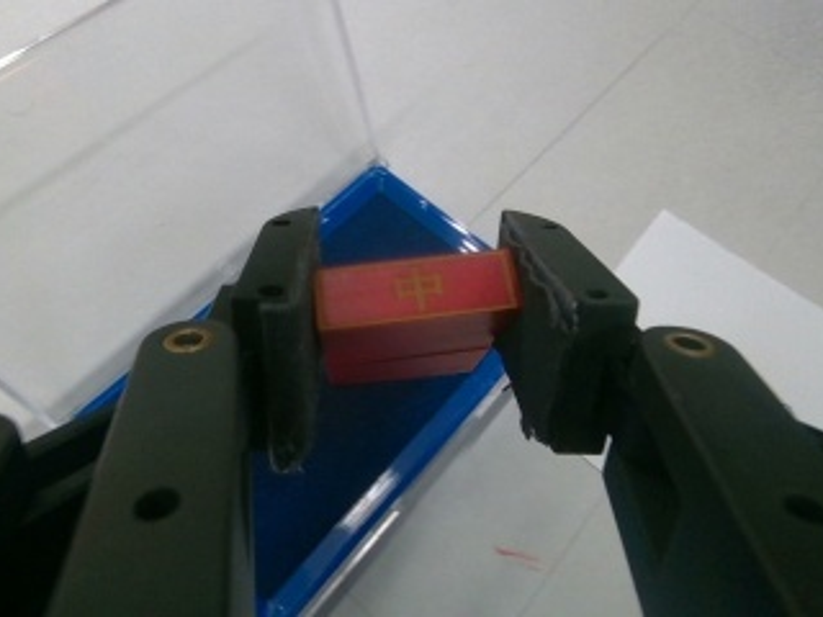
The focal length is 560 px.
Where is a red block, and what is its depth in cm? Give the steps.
Location: (412, 314)
Opposite edges: (320, 327), (517, 307)
Size in pixels = sqrt((517 - 320)^2 + (327 - 307)^2) = 198 px
Physical size ≈ 3.5 cm
Depth = focal length * physical size / size in pixels = 560 * 3.5 / 198 = 9.9 cm
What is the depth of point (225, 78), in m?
0.240
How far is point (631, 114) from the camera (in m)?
0.240
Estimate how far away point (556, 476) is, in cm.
17.1
